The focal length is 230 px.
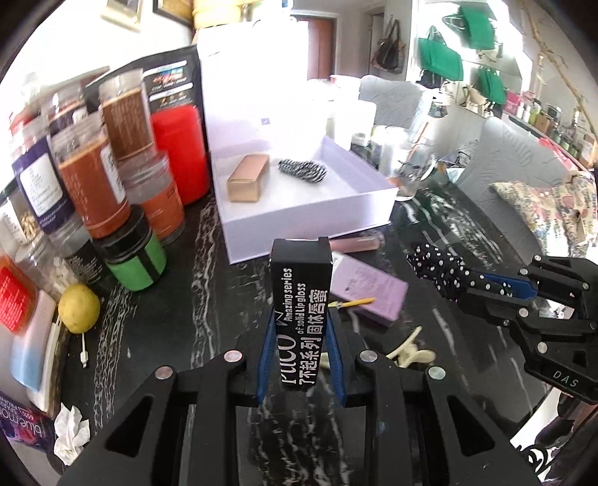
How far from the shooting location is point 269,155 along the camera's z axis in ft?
1.223

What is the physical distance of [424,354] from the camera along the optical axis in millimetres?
162

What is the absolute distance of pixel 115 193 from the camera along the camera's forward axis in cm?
16.5

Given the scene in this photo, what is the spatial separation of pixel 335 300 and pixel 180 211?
0.753ft

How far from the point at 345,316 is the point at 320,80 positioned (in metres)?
0.510

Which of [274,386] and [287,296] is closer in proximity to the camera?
[287,296]

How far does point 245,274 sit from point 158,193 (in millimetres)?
145

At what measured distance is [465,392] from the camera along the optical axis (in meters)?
0.050

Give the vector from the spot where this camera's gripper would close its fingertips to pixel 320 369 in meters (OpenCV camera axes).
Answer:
(0.019, 0.064, 0.045)

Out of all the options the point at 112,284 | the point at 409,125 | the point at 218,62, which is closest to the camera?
the point at 112,284

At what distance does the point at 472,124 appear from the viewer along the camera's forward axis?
146.8cm

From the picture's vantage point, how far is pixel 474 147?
1.425m

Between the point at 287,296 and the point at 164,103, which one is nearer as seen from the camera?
the point at 287,296

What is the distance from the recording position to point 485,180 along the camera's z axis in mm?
460

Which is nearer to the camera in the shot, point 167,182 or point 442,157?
point 167,182

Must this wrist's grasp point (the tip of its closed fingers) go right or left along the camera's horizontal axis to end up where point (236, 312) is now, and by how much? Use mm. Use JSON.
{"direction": "left", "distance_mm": 59}

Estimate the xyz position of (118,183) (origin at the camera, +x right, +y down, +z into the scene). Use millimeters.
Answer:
(-178, -69, 169)

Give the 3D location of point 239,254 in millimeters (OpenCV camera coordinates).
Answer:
(-65, 1, 252)

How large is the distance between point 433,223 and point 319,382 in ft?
0.958

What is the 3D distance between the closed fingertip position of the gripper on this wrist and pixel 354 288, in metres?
0.102

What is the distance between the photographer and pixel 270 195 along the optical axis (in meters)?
0.346

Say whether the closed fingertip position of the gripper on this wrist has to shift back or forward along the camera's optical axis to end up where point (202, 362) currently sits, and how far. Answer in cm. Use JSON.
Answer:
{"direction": "forward", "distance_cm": 4.5}

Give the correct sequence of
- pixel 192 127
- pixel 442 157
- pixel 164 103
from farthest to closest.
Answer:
1. pixel 442 157
2. pixel 164 103
3. pixel 192 127

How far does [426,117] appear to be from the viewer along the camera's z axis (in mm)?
557

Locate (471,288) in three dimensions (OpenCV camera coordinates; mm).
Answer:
(111, 22, 114)

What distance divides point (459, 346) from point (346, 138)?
44.7cm

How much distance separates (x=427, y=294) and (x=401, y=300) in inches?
1.93
